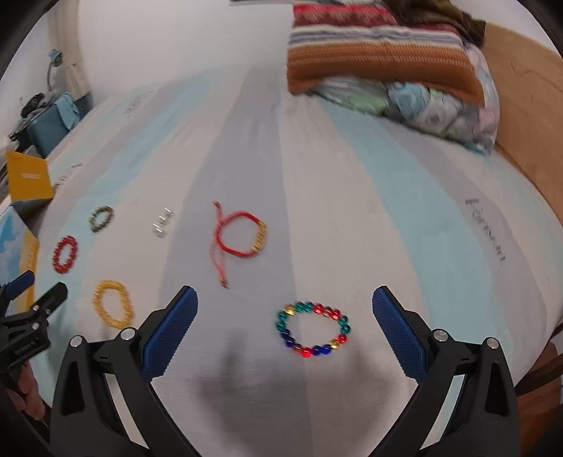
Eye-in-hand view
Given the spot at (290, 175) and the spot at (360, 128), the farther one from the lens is the spot at (360, 128).
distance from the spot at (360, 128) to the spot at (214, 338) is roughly 0.559 meters
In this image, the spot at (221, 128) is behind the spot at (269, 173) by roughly 0.141 meters.
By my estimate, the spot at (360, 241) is 0.255 meters from the camera.
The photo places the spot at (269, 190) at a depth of 0.312 meters.
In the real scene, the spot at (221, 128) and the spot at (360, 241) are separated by 0.431 meters, point to point.
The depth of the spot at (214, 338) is 0.179 meters.
